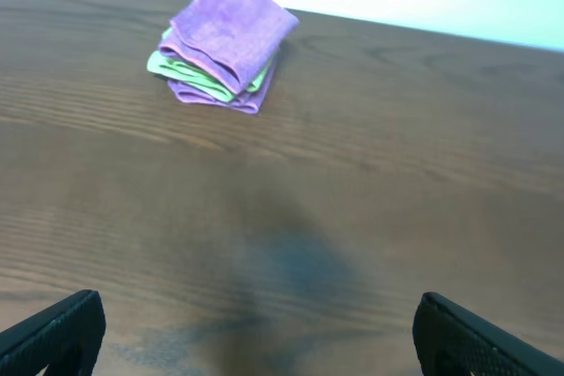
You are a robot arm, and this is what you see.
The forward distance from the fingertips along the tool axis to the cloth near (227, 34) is 35 centimeters.
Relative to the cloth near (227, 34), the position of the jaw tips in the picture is lower.
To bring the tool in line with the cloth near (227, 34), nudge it left.
